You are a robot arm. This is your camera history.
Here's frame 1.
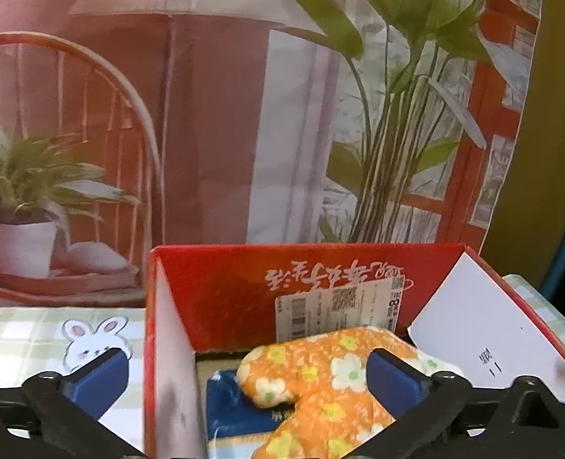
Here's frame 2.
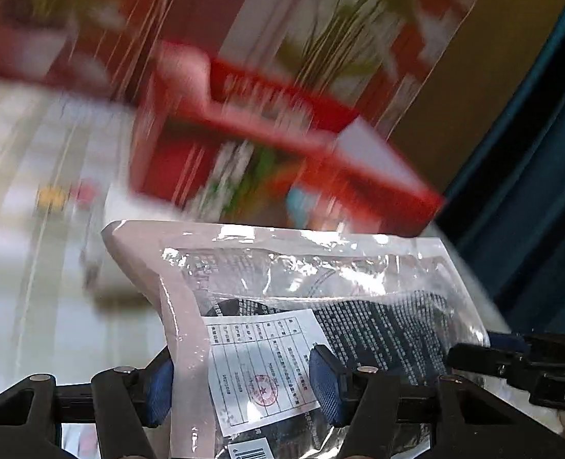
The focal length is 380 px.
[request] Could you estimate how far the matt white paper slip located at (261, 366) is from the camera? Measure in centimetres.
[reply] 14.7
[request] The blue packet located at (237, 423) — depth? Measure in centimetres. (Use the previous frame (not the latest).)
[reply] 25.1
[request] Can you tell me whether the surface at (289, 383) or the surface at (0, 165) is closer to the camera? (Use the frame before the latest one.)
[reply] surface at (289, 383)
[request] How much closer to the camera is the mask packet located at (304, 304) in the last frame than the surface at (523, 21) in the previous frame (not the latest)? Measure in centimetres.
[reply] 23.0
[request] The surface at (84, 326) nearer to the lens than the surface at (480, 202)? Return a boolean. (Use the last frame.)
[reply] true
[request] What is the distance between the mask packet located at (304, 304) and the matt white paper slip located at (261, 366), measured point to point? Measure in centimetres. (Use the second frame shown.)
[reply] 4.2
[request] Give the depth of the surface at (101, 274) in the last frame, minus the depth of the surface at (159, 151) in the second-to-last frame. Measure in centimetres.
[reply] -20.4
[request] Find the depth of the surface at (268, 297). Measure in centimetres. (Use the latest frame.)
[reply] 17.1
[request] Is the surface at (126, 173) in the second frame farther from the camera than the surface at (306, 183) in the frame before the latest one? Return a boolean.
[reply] false
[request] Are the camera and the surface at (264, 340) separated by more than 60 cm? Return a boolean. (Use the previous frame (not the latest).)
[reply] false
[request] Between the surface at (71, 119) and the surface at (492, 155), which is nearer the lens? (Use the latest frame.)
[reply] surface at (71, 119)
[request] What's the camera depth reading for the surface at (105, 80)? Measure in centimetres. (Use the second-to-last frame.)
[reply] 38.3
